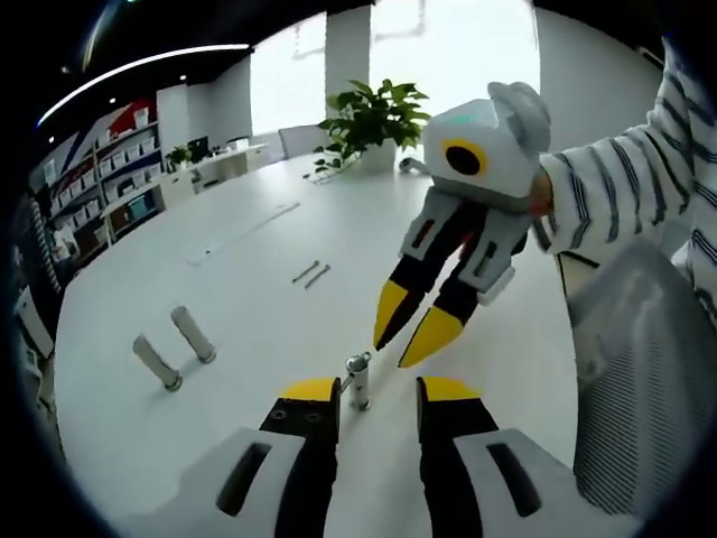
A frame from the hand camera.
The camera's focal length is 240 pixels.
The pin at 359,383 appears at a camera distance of fifteen centimetres.
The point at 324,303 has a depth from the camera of twenty-eight centimetres.
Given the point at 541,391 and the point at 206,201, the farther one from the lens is the point at 206,201.
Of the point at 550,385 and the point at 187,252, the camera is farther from the point at 187,252.
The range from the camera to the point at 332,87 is two hundred twenty-two centimetres.
